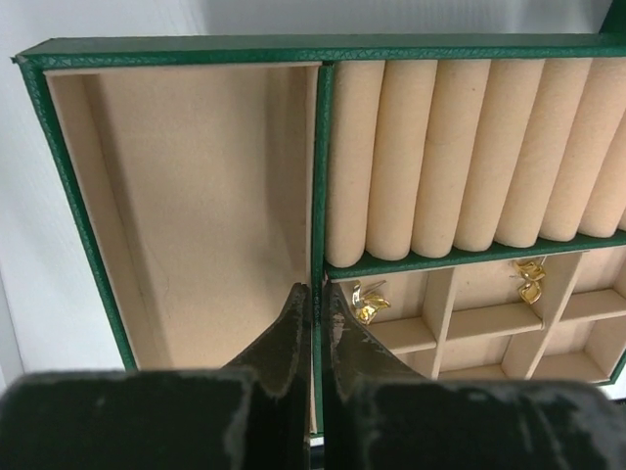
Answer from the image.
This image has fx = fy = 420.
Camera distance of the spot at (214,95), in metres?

0.118 m

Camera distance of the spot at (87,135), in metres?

0.113 m

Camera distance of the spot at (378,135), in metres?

0.120 m

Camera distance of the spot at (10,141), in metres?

0.223 m

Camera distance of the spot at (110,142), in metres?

0.120 m

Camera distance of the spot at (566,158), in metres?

0.134 m

